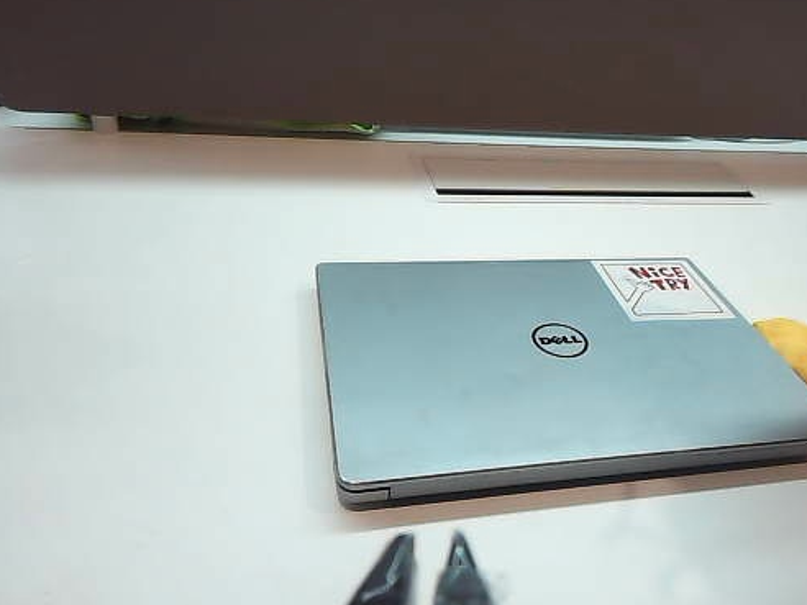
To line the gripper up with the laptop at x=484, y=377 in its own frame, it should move 0.6 centimeters left and 21.6 centimeters down.
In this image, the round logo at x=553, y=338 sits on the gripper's right.
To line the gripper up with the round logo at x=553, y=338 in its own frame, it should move 4.0 centimeters right and 22.0 centimeters down.
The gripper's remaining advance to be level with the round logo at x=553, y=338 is 37.0 centimeters.
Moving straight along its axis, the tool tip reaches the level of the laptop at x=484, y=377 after 31.9 centimeters.
